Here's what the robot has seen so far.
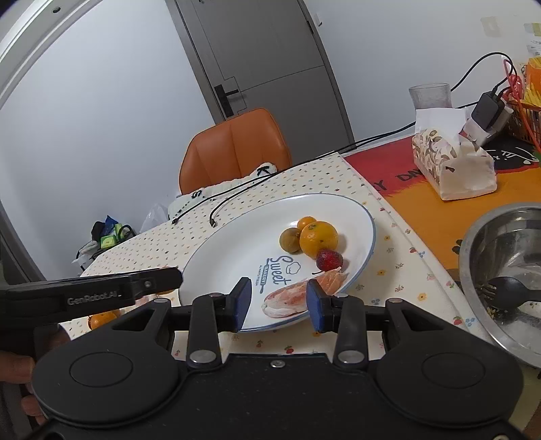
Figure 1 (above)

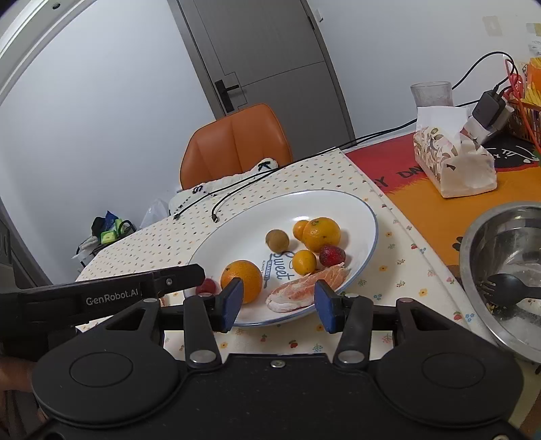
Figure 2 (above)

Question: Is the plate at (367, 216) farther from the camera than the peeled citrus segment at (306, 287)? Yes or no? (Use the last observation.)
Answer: yes

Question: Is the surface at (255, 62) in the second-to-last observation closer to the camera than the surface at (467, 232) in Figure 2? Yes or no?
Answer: no

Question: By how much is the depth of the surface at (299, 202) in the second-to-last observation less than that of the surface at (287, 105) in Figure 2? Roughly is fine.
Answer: 4 ft

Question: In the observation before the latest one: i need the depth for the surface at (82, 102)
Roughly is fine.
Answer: approx. 4 ft

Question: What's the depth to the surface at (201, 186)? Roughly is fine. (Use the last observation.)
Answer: approx. 3 ft

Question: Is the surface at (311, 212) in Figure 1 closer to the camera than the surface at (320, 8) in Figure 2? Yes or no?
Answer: yes

